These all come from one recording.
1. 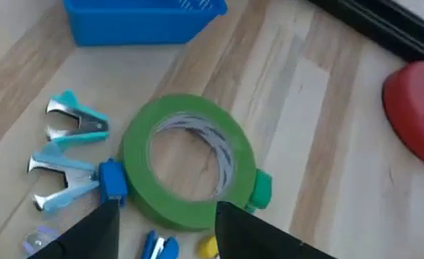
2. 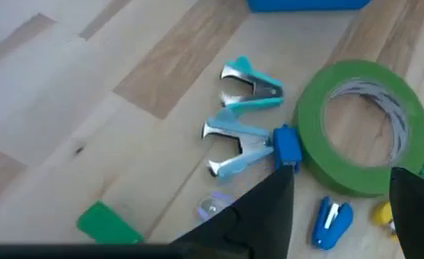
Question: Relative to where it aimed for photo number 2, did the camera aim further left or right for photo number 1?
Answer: right

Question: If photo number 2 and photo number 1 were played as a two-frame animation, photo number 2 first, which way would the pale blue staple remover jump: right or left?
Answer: left

